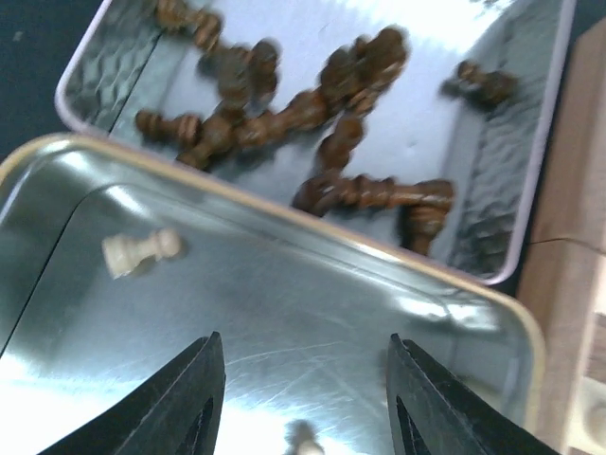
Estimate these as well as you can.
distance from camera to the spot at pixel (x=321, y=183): 0.139 m
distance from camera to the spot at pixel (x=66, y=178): 0.131 m
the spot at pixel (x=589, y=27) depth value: 0.231 m
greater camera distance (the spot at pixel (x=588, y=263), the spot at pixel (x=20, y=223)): the spot at pixel (x=588, y=263)
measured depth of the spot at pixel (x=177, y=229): 0.163 m
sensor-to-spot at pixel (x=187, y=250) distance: 0.162 m
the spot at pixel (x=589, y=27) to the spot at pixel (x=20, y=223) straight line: 0.319 m
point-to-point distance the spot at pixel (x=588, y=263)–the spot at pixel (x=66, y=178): 0.223 m
